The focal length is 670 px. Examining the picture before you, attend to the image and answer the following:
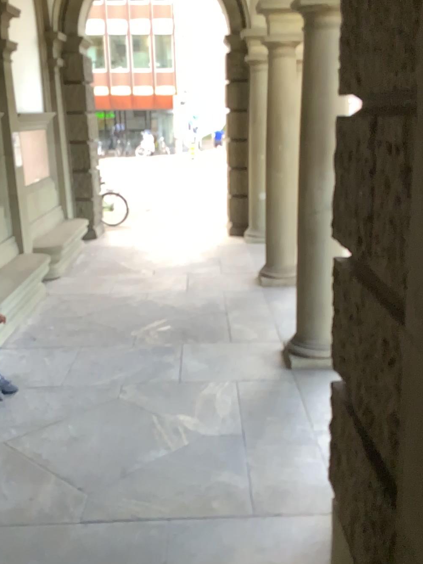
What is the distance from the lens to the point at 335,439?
8.42 ft

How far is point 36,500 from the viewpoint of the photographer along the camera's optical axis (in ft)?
13.1

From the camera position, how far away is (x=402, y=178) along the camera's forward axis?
1581 mm

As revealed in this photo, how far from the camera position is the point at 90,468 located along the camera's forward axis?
4325 mm

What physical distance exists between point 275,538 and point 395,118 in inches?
104

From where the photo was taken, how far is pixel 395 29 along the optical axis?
1.64 metres

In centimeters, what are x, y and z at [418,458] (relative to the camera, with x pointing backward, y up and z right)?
(-144, -38, 45)

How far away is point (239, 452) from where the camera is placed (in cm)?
447

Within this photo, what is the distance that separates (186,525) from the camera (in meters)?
3.74

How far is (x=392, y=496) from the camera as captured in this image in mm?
1716

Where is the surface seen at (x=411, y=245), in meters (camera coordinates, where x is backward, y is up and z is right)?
(-1.43, 0.08, 0.43)

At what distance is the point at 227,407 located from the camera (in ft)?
16.4

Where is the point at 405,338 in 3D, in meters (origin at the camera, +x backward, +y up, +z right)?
(-1.54, -0.13, 0.45)
